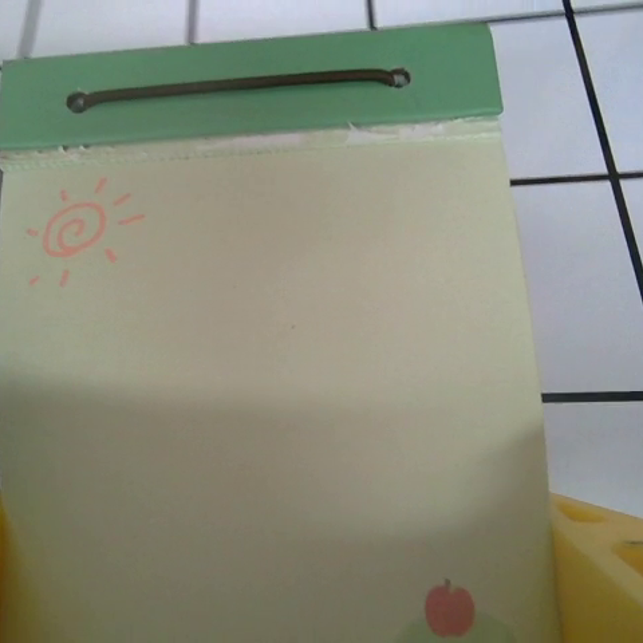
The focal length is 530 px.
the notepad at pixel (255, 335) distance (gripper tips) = 3.6 cm
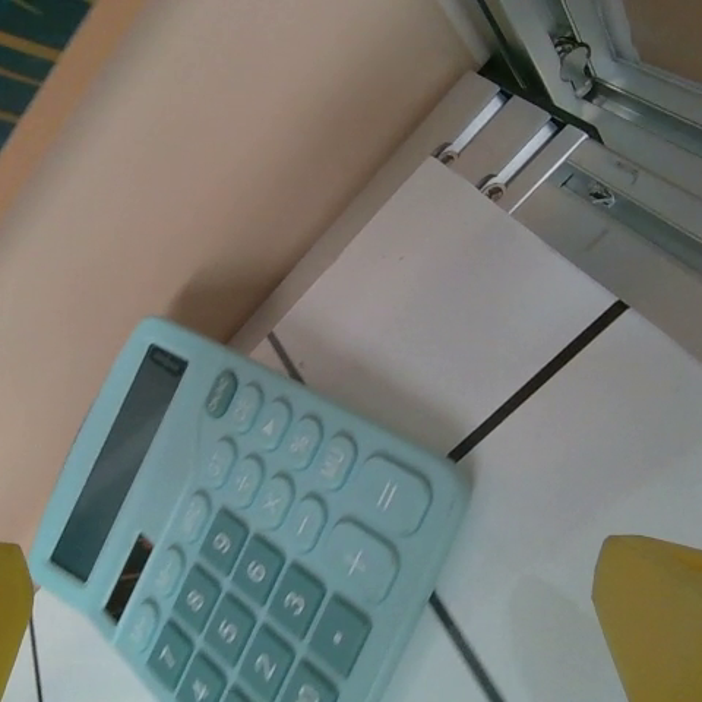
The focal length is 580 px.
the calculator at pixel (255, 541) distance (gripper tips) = 10.1 cm
